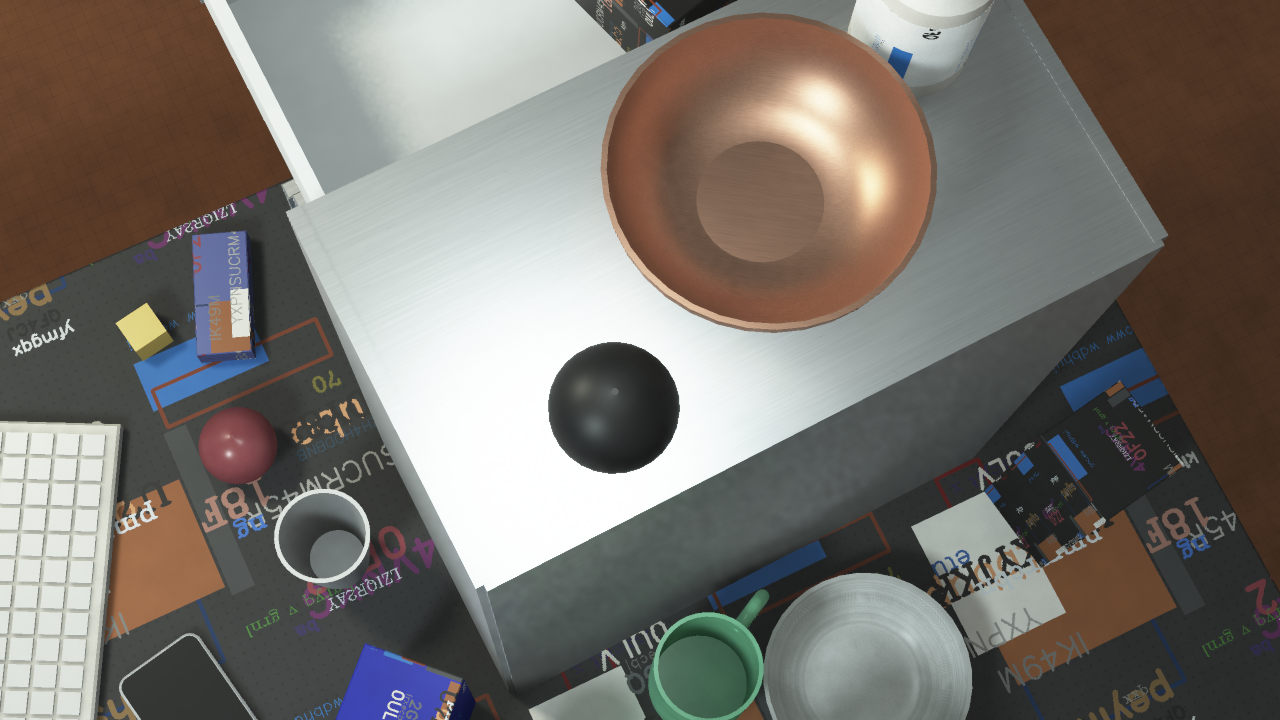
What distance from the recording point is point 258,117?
90.85 inches

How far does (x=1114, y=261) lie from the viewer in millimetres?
1009

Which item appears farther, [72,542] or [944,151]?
[72,542]

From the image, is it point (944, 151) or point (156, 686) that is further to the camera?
point (156, 686)

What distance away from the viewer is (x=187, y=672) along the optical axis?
1.435 meters

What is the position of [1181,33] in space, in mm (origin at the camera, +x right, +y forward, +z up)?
(650, 2373, 392)

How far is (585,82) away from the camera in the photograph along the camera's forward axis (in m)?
1.026

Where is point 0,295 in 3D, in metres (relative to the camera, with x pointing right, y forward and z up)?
(-0.725, 2.241, 0.073)

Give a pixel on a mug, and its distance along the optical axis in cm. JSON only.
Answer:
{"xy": [708, 666], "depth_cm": 145.2}

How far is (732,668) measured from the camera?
1452 millimetres

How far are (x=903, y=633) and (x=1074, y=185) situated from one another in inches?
20.84

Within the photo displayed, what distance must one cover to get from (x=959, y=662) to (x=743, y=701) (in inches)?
6.27

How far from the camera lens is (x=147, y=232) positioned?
2.267 m

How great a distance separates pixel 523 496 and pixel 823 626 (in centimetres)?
54.3

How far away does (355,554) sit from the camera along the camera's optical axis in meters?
1.466

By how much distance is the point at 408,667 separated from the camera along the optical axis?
1.285 m

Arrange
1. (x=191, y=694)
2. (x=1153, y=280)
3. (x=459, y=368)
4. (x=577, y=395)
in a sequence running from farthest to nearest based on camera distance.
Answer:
(x=1153, y=280)
(x=191, y=694)
(x=459, y=368)
(x=577, y=395)

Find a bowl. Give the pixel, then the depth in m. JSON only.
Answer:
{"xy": [768, 172], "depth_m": 1.011}

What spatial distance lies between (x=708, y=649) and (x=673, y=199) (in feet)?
1.771
